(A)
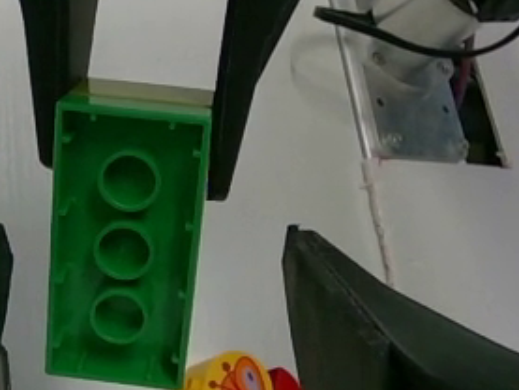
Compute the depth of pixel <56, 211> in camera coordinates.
It's 153 mm away.
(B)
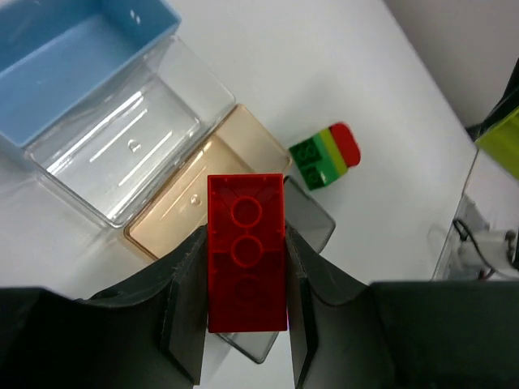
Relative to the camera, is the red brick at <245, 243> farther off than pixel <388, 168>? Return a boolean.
false
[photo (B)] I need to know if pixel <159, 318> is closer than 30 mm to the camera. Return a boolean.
false
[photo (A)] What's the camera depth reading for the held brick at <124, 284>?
164 mm, roughly.
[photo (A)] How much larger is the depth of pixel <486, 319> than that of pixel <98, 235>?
Something like 346 mm.
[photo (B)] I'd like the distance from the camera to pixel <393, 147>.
Its depth is about 525 mm.
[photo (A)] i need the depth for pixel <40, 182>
The camera is 386 mm from pixel <40, 182>.
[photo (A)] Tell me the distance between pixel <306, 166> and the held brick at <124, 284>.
Roughly 324 mm.
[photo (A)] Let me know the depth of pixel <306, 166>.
The depth is 480 mm.
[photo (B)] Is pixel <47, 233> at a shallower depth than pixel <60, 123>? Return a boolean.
false
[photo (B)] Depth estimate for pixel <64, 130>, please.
240 mm.
